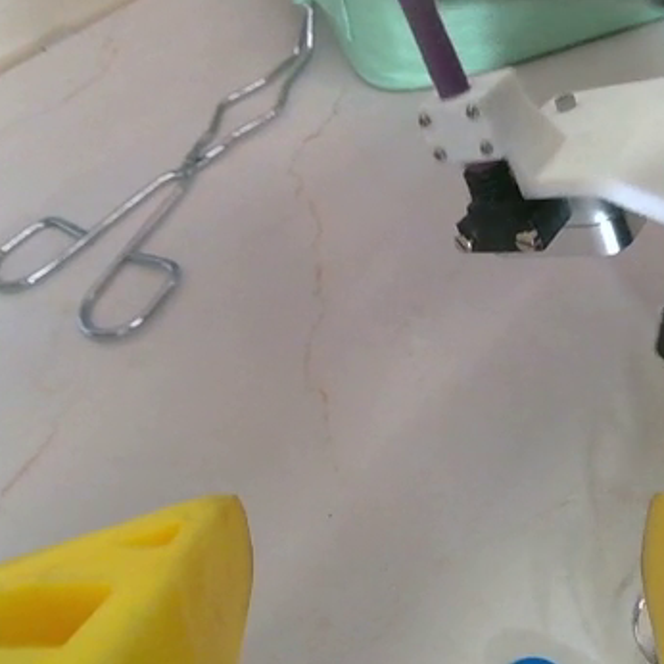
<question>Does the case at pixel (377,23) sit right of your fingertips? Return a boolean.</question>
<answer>false</answer>
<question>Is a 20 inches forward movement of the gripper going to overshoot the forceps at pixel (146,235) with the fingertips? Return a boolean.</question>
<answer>true</answer>
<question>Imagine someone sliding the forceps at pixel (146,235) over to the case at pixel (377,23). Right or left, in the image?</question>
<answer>right</answer>
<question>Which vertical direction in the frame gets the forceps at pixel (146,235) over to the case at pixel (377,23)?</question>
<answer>up</answer>
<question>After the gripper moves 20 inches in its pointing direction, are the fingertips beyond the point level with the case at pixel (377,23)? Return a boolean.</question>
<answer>true</answer>
